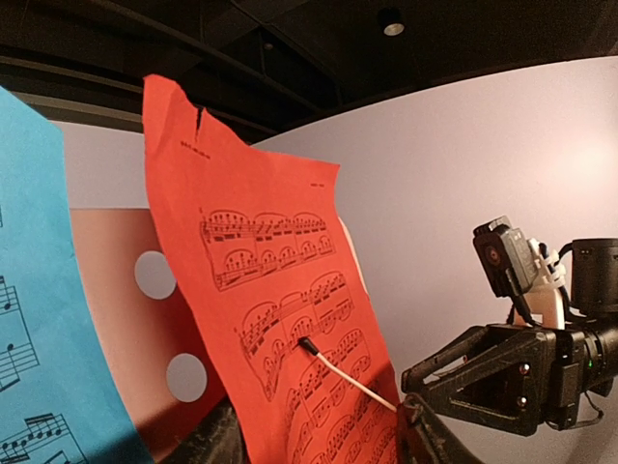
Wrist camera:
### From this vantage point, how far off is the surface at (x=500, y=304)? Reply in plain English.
The surface at (x=500, y=304) lies at roughly 0.53m from the camera.

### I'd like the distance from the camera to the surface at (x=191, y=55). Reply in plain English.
In this image, the depth of the surface at (x=191, y=55) is roughly 1.92m.

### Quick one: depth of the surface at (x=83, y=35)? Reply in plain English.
Seen from the camera, the surface at (x=83, y=35) lies at a depth of 1.52m.

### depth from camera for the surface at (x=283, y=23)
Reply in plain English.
From the viewpoint of this photo, the surface at (x=283, y=23) is 2.11m away.

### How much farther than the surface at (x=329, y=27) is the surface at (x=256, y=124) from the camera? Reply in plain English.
From the viewpoint, the surface at (x=256, y=124) is farther than the surface at (x=329, y=27) by approximately 0.94m.

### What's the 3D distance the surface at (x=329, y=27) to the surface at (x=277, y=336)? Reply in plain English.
The surface at (x=329, y=27) and the surface at (x=277, y=336) sit about 2.66m from each other.

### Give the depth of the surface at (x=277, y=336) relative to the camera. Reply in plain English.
The estimated depth of the surface at (x=277, y=336) from the camera is 0.16m.

